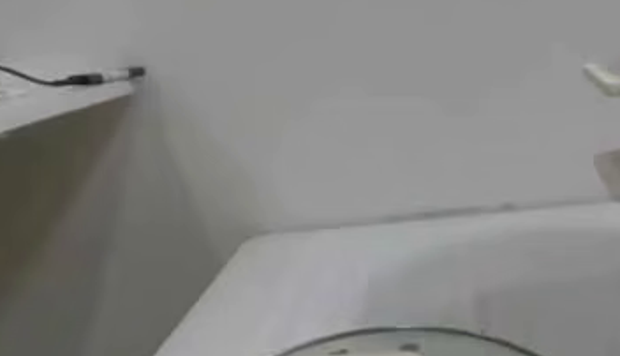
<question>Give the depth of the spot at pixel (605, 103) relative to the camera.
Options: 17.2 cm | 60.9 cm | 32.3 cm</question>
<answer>60.9 cm</answer>
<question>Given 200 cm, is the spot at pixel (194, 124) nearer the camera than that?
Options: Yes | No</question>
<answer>Yes</answer>
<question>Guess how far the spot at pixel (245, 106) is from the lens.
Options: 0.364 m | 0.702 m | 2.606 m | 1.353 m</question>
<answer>0.702 m</answer>
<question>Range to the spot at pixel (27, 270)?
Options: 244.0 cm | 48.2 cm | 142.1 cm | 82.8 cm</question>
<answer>82.8 cm</answer>
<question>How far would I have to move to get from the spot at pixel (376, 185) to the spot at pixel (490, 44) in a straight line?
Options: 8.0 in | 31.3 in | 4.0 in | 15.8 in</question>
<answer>8.0 in</answer>
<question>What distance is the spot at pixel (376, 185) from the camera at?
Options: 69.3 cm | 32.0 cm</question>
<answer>69.3 cm</answer>
